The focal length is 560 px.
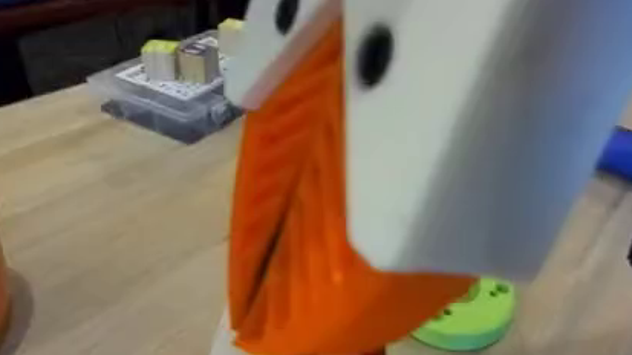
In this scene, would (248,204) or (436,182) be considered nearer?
(436,182)

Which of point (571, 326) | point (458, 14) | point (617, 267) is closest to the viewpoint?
point (458, 14)

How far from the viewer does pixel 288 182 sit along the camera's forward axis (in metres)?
0.10

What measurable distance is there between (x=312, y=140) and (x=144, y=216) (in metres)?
0.38

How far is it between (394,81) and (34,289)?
377 mm

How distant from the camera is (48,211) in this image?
44.6cm

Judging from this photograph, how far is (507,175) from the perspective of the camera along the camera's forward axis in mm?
60

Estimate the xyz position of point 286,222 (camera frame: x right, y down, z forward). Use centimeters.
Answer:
(-0.5, 0.8, 9.8)

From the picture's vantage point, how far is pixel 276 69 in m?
0.10

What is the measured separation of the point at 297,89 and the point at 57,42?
2714 millimetres

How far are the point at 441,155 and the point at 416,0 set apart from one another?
18 millimetres

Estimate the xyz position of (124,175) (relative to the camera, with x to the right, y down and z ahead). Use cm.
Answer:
(-16.0, -0.1, 49.4)

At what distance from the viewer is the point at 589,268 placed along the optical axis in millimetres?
404

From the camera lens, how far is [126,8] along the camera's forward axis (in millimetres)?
1151

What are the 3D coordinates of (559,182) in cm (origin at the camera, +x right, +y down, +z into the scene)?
(2.9, 0.1, 6.3)

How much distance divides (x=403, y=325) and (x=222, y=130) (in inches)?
19.45

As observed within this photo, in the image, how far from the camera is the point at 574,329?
356 millimetres

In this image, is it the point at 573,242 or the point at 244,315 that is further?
the point at 573,242

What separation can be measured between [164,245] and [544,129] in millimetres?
388

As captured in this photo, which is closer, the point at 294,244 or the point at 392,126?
the point at 392,126

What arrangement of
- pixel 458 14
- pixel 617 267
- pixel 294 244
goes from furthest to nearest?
pixel 617 267 > pixel 294 244 > pixel 458 14

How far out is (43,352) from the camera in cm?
33.7

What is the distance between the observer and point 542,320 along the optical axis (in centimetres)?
36.3
